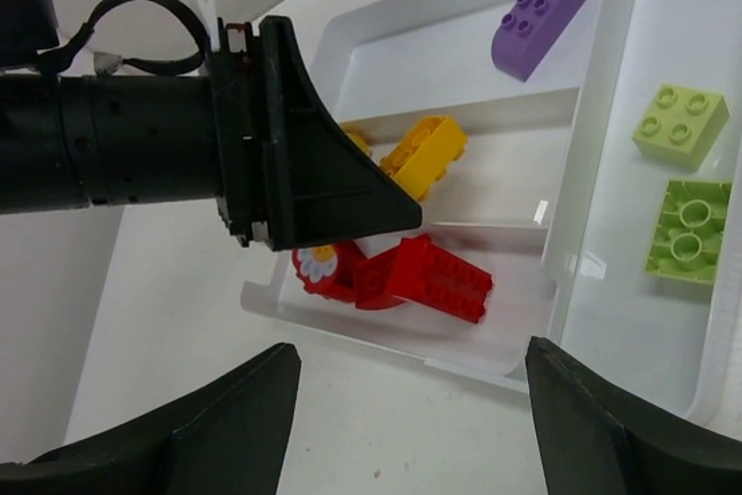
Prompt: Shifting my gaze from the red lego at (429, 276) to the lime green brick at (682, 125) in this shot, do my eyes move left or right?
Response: right

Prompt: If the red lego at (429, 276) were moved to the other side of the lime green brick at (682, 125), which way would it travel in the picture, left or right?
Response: right

